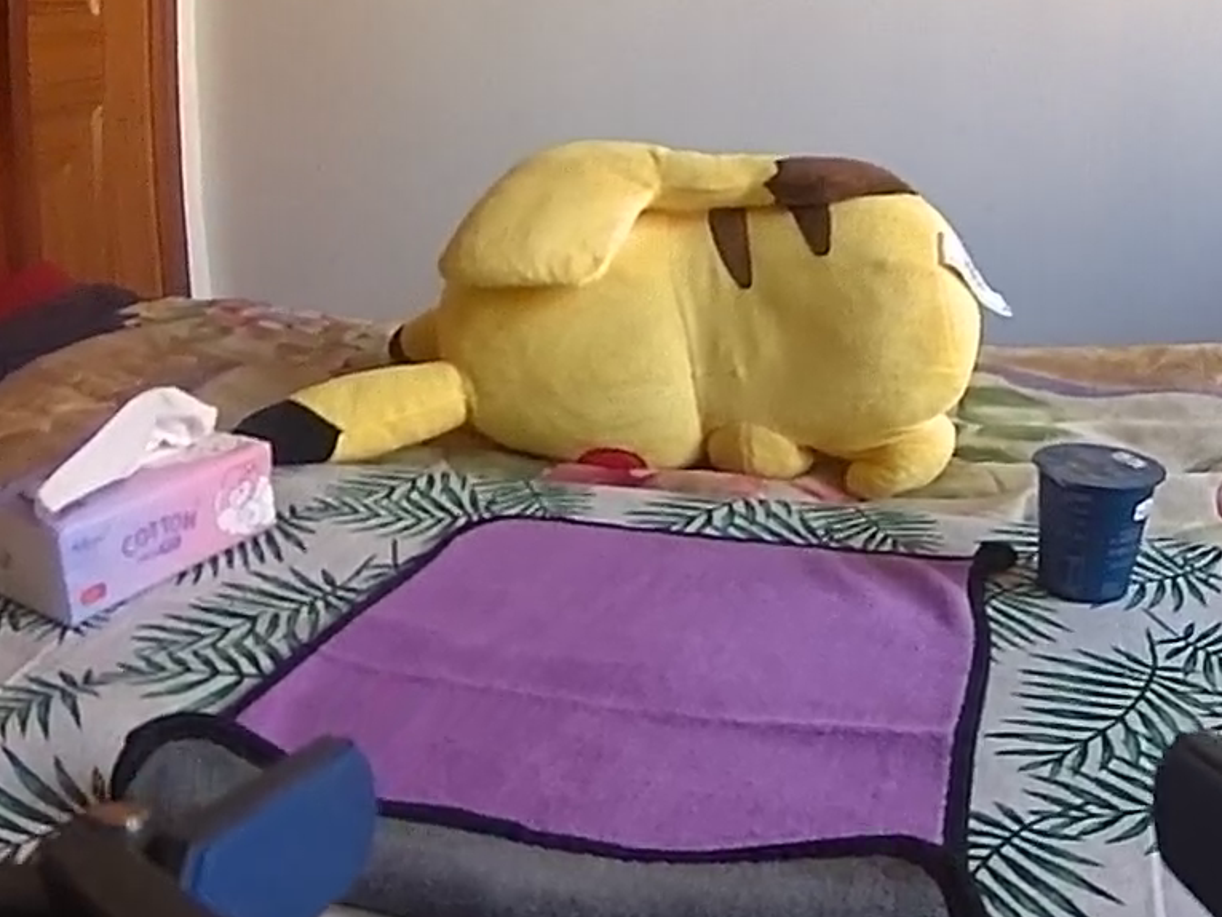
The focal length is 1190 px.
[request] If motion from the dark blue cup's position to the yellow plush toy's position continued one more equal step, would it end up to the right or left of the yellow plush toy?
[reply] left
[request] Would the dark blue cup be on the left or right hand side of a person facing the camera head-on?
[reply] left
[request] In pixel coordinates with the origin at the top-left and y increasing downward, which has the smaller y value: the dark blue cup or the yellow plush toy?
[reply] the yellow plush toy
